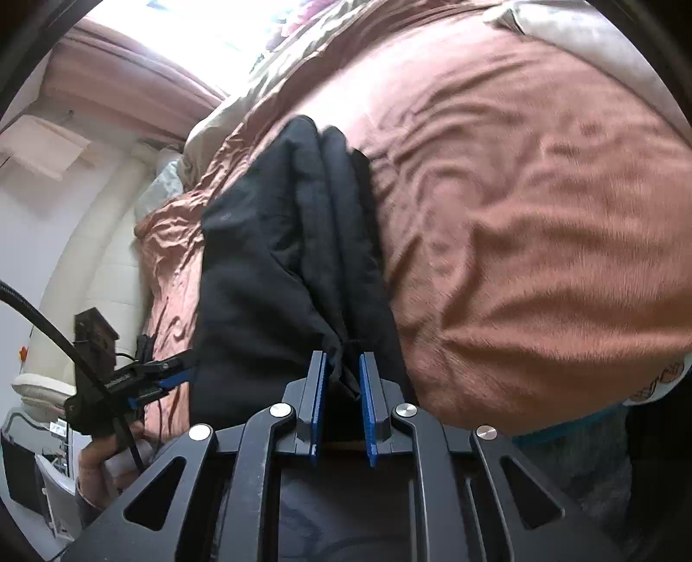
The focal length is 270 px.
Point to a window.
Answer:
(207, 21)

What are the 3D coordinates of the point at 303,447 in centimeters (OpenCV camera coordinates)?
(-1.1, 4.5, 6.9)

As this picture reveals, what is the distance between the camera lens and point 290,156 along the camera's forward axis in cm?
20.9

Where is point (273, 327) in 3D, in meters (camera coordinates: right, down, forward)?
(-0.041, 0.019, 0.155)

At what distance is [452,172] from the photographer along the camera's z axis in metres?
0.148

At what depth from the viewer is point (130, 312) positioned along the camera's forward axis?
1.212 meters

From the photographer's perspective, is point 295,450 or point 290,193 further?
point 290,193

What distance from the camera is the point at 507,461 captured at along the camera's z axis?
0.055 m

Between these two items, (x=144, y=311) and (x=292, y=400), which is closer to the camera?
(x=292, y=400)

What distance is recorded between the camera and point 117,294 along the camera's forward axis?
118.7cm

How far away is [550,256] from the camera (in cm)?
9.0

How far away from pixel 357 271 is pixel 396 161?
0.351 feet

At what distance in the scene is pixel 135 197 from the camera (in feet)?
5.100

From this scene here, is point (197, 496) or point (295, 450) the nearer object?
point (197, 496)

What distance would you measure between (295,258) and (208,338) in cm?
8.4

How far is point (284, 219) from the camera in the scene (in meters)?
0.184

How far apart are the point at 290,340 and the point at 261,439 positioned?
0.277ft

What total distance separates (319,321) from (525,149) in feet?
0.523
